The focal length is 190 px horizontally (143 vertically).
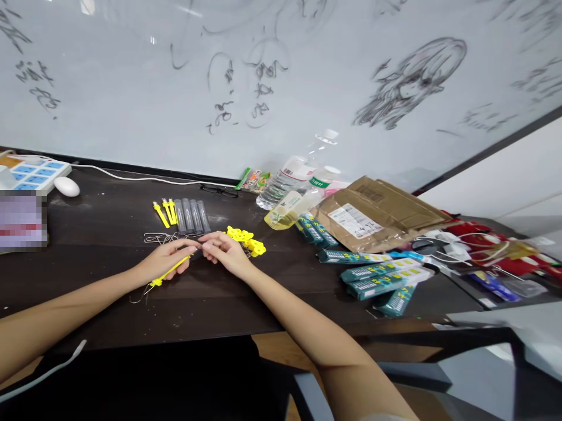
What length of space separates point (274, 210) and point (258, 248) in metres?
0.159

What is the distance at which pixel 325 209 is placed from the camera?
70.3cm

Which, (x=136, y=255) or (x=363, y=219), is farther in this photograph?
(x=363, y=219)

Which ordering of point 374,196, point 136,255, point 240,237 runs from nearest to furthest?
point 136,255 < point 240,237 < point 374,196

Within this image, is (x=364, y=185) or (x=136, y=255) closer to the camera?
(x=136, y=255)

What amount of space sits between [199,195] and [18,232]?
1.364 ft

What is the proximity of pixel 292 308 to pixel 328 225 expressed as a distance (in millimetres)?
407

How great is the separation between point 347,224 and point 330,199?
0.111m

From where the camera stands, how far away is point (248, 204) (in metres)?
0.635

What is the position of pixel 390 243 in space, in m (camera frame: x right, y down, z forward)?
(0.271, 0.120, 0.645)

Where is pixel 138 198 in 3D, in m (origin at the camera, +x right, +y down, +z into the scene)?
(-0.363, -0.046, 0.412)

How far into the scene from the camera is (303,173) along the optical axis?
1.821 feet

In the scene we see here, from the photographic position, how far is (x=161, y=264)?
0.262m

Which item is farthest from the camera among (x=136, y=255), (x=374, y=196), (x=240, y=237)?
(x=374, y=196)

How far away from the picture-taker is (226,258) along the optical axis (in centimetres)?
32.5

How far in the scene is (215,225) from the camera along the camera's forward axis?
0.474m

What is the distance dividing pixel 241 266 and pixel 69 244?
0.338 m

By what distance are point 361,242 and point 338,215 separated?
0.382 feet

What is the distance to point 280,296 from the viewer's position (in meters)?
0.333

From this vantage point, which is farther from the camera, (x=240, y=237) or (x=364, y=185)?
(x=364, y=185)

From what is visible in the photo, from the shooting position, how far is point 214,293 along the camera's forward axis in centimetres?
34.0

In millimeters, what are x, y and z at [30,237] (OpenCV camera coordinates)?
(-439, 65, 213)

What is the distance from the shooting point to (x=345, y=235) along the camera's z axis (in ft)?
2.189
